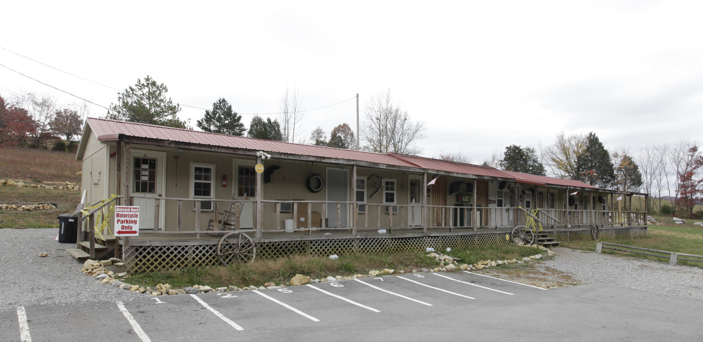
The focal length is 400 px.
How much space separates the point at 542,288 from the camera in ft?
30.2

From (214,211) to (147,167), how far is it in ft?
6.29

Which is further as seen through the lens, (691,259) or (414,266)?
(691,259)

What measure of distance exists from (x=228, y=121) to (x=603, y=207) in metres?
30.1

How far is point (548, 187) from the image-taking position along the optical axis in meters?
20.3

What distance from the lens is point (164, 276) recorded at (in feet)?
25.9

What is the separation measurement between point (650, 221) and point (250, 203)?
38.9 m

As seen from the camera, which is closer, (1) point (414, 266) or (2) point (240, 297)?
(2) point (240, 297)

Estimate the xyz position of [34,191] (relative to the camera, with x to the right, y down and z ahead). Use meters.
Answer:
(-16.06, 1.04, 20.52)

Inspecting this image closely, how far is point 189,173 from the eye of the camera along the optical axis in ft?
34.7

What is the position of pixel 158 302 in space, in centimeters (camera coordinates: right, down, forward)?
(-305, 208, 639)

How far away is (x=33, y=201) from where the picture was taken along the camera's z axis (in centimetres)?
1883

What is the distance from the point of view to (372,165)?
11773 millimetres

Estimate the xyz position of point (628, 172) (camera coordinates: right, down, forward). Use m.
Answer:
(32.55, 0.12, 47.44)

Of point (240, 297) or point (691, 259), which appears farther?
point (691, 259)

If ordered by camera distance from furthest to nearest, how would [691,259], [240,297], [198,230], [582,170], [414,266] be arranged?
[582,170], [691,259], [414,266], [198,230], [240,297]

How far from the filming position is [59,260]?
29.7 ft

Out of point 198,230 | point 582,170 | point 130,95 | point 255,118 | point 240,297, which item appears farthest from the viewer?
point 582,170

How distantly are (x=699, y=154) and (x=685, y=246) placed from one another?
1331 inches

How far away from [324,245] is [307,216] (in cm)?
196

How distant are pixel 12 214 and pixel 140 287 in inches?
555

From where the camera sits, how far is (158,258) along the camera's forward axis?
839 centimetres

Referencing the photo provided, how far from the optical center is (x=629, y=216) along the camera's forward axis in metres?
23.9
